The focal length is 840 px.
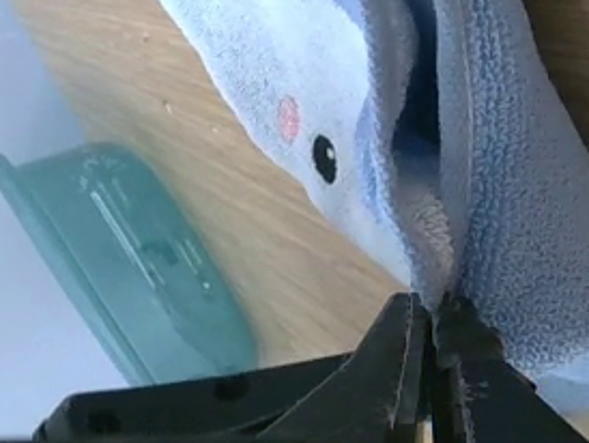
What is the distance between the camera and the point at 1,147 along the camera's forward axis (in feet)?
2.671

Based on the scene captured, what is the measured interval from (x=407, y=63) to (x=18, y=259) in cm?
76.4

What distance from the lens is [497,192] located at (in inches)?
5.80

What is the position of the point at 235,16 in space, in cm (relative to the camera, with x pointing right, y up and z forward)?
(-1.6, 5.8, 24.1)

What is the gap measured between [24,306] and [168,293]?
345 millimetres

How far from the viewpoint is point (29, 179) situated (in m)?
0.553

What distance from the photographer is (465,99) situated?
0.142 m

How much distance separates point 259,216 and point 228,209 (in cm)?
5.1

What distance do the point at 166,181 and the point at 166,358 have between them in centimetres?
11.6

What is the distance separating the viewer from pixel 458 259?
14.6cm

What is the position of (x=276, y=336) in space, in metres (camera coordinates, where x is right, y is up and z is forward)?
(-0.010, -0.074, 0.558)

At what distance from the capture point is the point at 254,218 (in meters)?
0.441

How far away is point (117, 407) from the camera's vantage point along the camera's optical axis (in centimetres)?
22.3

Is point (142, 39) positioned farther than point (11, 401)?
No

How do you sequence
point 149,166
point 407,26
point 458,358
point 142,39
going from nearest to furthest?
1. point 458,358
2. point 407,26
3. point 142,39
4. point 149,166

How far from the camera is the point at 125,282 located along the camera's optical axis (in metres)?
0.566

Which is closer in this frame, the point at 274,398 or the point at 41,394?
the point at 274,398
